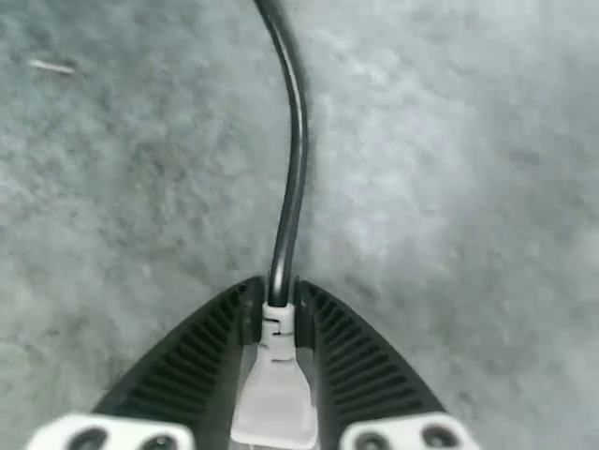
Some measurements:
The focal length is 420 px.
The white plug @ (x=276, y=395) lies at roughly 12.5 cm from the camera.
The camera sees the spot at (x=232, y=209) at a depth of 13.7 cm.
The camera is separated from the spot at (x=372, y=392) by 8.7 cm.
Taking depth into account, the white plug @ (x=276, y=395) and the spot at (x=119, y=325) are 5.6 cm apart.
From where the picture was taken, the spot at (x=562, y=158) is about 14.5 cm away.
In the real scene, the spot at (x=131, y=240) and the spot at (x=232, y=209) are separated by 3.3 cm, point to point.
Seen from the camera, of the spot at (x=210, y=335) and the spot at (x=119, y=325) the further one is the spot at (x=119, y=325).
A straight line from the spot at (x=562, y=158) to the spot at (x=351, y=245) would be 7.8 cm long.
